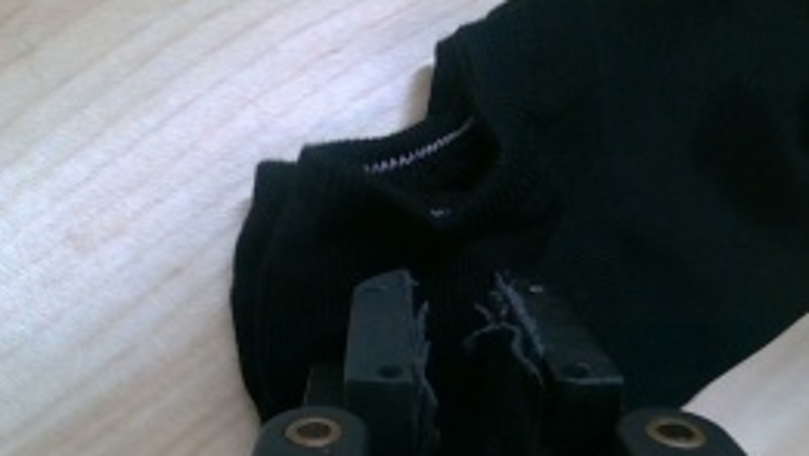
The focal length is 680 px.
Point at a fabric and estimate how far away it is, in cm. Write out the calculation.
Pixel: (636, 162)
Edge pixels: (435, 73), (693, 395)
Size in pixels = sqrt((693 - 435)^2 + (395 - 73)^2) = 413 px
True size: about 7.9 cm
Distance from the camera = focal length * true size / size in pixels = 680 * 7.9 / 413 = 13.0 cm
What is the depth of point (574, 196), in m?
0.121
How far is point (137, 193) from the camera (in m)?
0.117
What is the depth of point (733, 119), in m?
0.136
